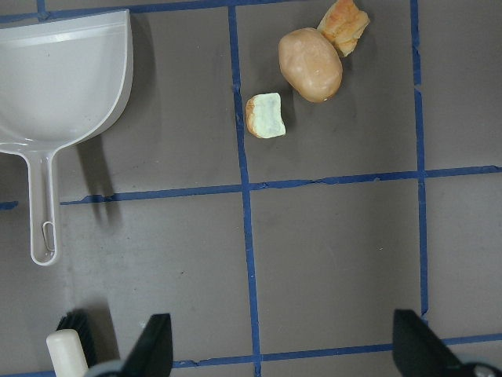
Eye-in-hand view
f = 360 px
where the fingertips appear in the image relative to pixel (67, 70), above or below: below
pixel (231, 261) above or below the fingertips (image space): above
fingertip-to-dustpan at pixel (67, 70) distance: 446 millimetres
